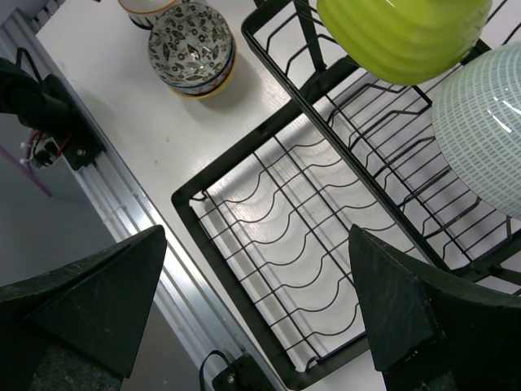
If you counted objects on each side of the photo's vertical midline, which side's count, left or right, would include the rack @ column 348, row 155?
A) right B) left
A) right
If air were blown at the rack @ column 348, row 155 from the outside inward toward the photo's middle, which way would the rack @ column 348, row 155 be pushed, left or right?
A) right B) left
B) left
